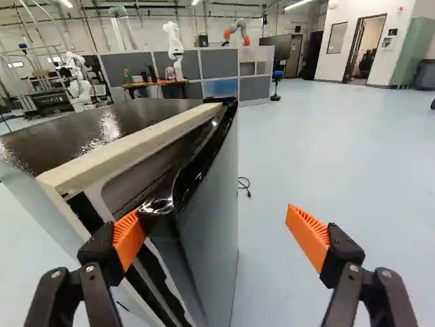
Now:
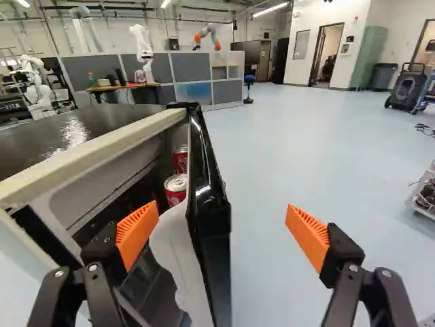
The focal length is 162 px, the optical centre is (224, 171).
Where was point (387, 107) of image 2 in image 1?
[433, 108]
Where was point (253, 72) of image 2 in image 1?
[282, 68]
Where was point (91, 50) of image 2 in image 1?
[126, 48]
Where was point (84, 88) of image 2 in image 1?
[120, 84]
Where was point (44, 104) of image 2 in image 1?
[84, 98]
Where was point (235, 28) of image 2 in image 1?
[265, 23]
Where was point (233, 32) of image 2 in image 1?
[263, 26]
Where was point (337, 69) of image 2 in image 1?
[376, 65]
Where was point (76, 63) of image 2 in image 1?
[113, 60]
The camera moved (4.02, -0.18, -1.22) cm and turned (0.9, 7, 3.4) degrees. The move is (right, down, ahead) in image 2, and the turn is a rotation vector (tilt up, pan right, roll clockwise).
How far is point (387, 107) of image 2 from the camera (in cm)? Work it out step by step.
Same point in image 1: (433, 108)
Lens distortion: too large to triangulate
Depth by eye ≈ 365.1 cm
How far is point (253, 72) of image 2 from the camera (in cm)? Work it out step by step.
Same point in image 1: (282, 68)
Lens distortion: small
Corrected for the turn = (282, 68) rotated by (-0.9, -7, -3.4) degrees = (254, 72)
Parallax in x = 254 − 253 = 1 px, too small to triangulate
Depth by eye ≈ 820.7 cm
